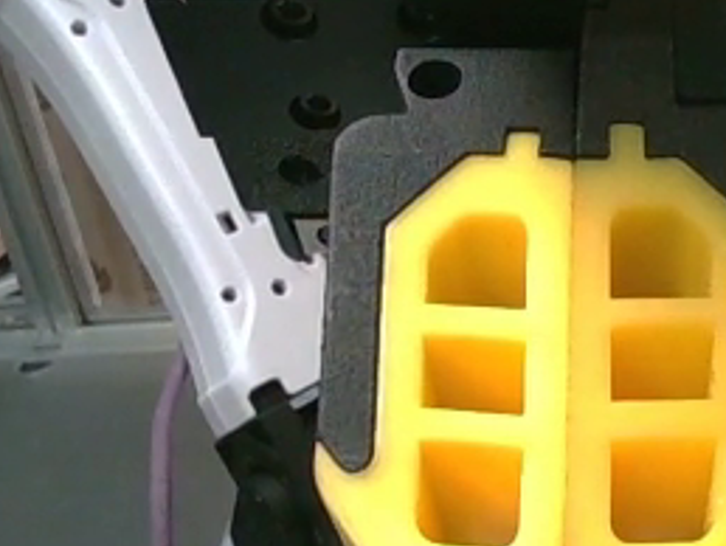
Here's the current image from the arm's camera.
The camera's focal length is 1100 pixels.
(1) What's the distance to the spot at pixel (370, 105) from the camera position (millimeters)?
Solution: 143 millimeters.
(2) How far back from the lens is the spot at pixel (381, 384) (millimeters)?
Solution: 113 millimeters.
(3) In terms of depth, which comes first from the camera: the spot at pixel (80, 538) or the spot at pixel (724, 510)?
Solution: The spot at pixel (724, 510).
